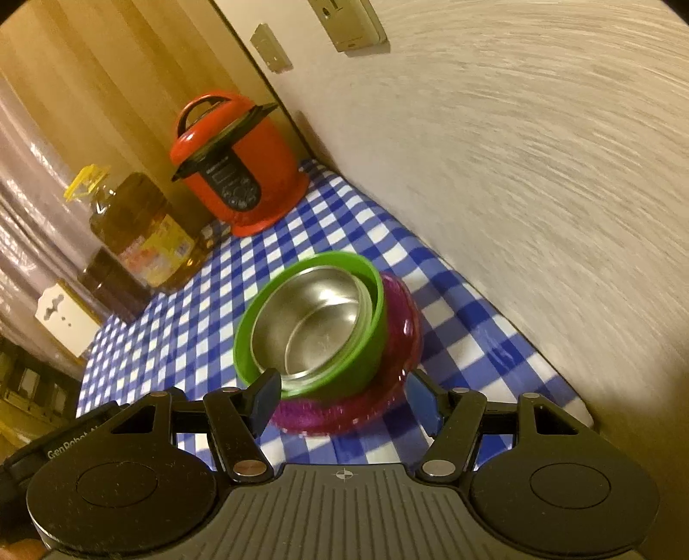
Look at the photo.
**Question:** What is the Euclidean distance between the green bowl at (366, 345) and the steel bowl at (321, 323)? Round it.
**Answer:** Around 0.10 meters, point to point.

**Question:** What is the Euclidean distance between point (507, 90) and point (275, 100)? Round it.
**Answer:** Around 0.70 meters, point to point.

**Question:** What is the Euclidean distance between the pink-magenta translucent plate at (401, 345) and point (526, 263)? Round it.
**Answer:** Around 0.12 meters, point to point.

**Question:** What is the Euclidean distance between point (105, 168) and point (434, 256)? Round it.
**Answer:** Around 0.65 meters, point to point.

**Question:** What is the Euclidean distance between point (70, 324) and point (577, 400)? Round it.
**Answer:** Around 1.95 meters, point to point.

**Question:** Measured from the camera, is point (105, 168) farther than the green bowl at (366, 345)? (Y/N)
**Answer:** Y.

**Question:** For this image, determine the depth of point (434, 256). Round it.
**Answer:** 0.37 meters.

